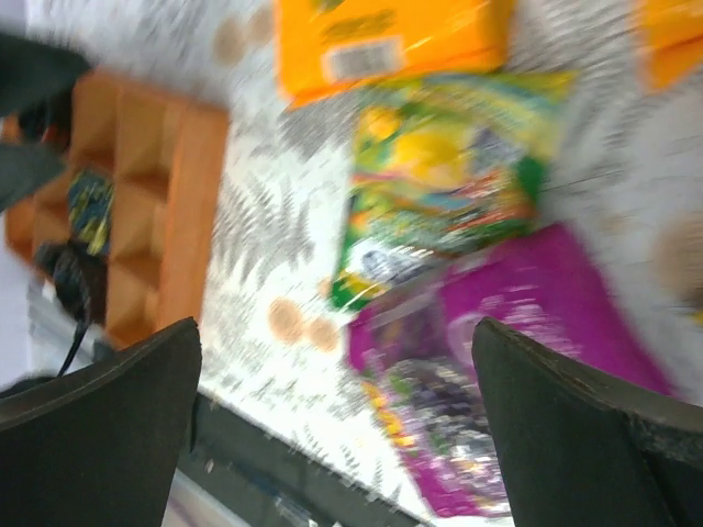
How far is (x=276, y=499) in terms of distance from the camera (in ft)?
1.463

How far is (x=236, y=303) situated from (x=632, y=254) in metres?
0.317

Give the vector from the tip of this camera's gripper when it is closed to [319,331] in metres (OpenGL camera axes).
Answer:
(-0.022, -0.035, -0.237)

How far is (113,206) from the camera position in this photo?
0.442 meters

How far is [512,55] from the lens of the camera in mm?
272

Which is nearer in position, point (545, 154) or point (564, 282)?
point (564, 282)

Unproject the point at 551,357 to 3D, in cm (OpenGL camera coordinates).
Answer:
(4.4, -2.1, -10.6)

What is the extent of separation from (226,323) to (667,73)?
379mm

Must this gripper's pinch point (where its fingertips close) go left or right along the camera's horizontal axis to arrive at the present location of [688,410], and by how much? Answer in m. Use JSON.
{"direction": "right", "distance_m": 0.059}

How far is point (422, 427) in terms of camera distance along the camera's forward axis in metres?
0.263

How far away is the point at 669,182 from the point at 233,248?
12.89 inches

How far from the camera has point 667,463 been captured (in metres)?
0.061

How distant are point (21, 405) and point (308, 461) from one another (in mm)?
370

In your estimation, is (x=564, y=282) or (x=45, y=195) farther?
(x=45, y=195)

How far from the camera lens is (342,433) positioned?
389 millimetres

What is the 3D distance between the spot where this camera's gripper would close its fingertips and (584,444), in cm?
8.2

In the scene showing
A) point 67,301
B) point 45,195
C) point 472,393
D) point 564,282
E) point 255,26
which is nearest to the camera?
point 564,282

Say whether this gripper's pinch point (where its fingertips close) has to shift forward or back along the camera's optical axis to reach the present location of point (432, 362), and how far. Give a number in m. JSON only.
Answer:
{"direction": "forward", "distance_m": 0.095}

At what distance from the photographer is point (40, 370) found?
2.389ft

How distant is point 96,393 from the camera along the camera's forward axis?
0.085 m

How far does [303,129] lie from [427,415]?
0.227 metres

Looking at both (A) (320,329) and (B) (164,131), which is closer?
(A) (320,329)

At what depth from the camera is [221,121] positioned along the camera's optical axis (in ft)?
1.304

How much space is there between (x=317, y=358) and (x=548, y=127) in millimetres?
243

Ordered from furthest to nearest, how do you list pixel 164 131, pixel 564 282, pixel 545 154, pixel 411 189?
1. pixel 164 131
2. pixel 411 189
3. pixel 545 154
4. pixel 564 282

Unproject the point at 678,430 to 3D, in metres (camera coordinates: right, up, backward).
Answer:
(0.042, -0.022, -0.061)

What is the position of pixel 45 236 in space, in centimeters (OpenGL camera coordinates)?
(-35.5, 3.1, -53.7)
